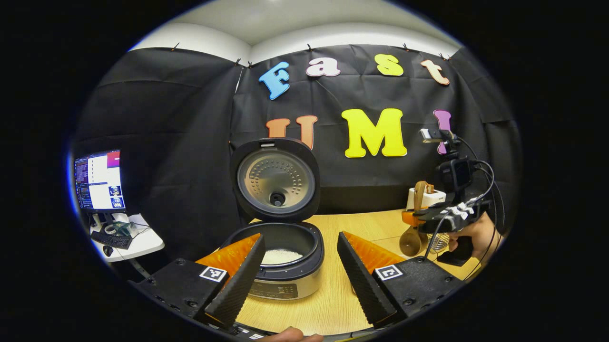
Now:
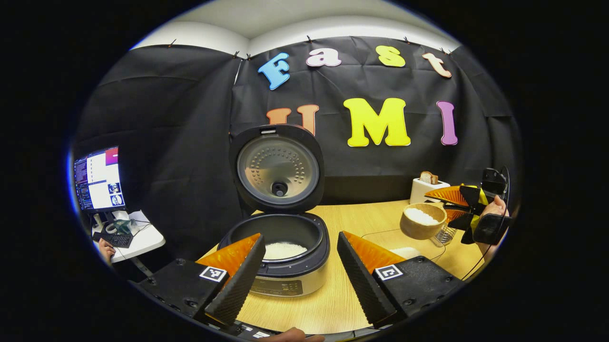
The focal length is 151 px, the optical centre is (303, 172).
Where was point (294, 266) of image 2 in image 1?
[290, 270]
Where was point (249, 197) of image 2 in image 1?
[248, 206]
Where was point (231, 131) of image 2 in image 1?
[231, 140]
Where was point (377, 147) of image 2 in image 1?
[373, 158]
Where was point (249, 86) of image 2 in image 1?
[249, 95]
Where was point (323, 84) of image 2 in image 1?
[322, 94]
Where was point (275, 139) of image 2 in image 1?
[274, 152]
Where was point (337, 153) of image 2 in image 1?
[334, 164]
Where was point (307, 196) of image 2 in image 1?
[304, 206]
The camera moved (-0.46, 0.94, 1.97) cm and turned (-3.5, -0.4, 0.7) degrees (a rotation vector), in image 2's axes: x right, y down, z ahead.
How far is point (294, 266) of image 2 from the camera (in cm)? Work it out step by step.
In image 1: (290, 270)
Lens distortion: too large to triangulate
Depth ≈ 18.6 cm
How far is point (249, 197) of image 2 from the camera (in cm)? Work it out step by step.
In image 1: (248, 206)
Lens distortion: too large to triangulate
Depth ≈ 37.0 cm
